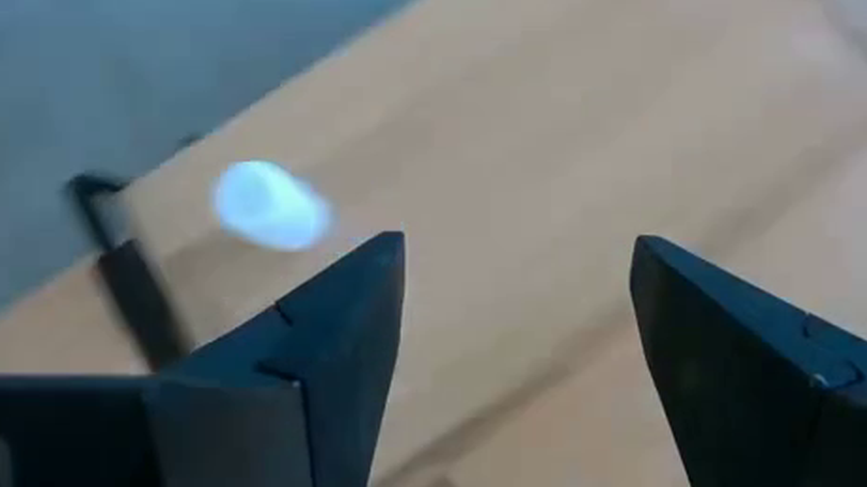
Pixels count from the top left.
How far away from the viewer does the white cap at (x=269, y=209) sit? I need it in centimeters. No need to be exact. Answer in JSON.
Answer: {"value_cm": 26}
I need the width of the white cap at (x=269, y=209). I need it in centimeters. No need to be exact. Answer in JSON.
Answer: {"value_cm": 3}
